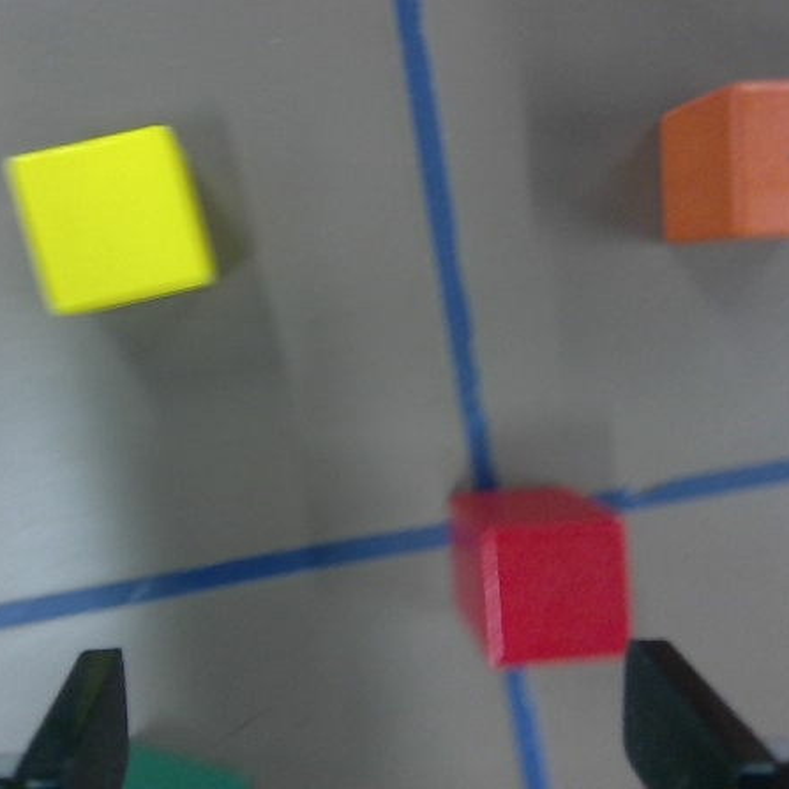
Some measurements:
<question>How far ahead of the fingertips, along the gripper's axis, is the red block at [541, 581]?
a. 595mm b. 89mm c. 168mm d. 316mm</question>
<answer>b.</answer>
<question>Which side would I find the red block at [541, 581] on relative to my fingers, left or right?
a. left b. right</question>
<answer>b.</answer>
